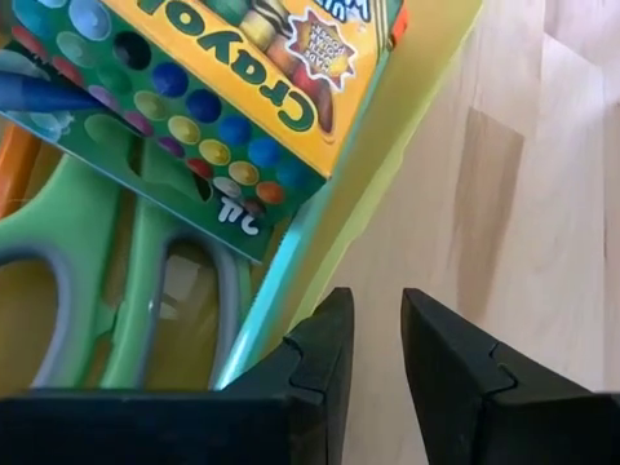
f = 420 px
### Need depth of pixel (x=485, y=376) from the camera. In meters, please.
Pixel (x=485, y=376) sits about 0.061 meters away.

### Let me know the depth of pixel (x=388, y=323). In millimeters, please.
I'd estimate 146 millimeters.

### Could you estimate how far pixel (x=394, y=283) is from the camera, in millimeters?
The camera is 153 millimeters from pixel (x=394, y=283).

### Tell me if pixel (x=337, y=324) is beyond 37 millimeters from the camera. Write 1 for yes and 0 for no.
1

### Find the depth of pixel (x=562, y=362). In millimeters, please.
Roughly 169 millimeters from the viewpoint.

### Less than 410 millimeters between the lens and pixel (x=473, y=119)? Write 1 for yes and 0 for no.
1

